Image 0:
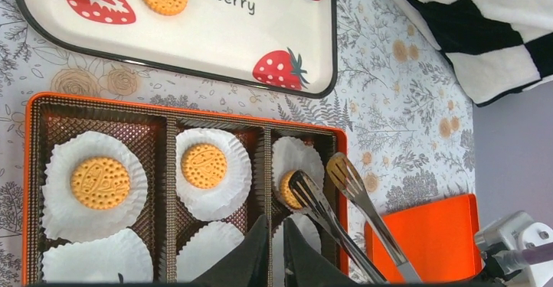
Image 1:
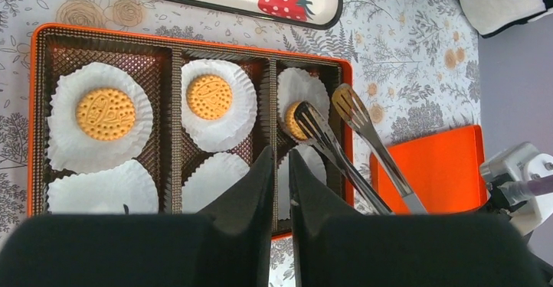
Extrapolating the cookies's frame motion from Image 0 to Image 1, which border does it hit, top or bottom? top
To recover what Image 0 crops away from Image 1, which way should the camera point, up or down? down
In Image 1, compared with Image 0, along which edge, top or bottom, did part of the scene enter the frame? bottom
